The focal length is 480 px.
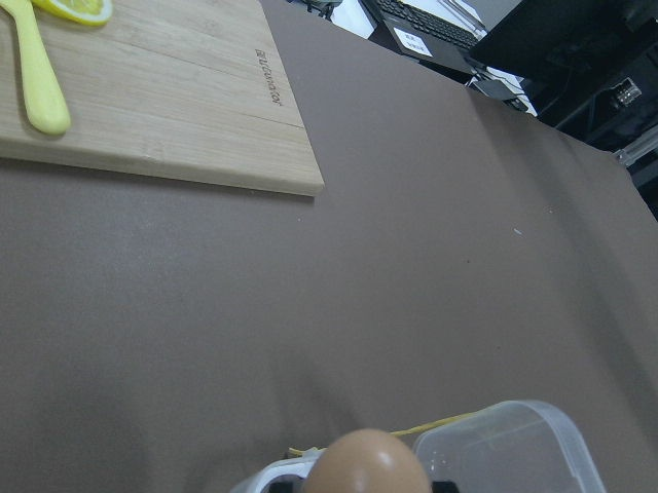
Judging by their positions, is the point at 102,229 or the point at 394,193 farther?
the point at 394,193

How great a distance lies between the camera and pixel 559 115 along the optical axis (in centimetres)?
98.2

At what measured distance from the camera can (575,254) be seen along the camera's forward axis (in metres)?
0.678

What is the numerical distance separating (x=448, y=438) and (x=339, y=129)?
0.328 m

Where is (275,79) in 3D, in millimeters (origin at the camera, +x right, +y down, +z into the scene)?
(-50, -157, 443)

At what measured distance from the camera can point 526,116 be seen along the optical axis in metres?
0.885

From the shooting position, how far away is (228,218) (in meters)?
0.346

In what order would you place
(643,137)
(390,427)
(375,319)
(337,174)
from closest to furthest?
(390,427)
(375,319)
(337,174)
(643,137)

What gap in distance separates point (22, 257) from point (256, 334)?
0.453 ft

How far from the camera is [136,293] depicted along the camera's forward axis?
27.7 cm

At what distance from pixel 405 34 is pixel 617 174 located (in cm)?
58.1

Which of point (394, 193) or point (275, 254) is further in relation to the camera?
point (394, 193)

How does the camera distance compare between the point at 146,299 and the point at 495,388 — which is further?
the point at 495,388

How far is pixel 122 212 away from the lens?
0.299 metres

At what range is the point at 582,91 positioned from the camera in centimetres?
94.5

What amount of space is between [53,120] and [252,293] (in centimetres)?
15.7

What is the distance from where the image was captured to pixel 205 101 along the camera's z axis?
37.1cm

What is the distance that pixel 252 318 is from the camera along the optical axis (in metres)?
0.313

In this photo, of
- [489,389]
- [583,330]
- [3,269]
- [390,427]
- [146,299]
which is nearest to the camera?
[3,269]

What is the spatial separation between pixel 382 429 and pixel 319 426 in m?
0.052

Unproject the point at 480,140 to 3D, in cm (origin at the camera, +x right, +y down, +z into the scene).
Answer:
(22.0, -15.9, 69.7)

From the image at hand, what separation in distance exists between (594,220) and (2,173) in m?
0.828

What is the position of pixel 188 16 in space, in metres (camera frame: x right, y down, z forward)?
(-0.122, -0.202, 0.415)
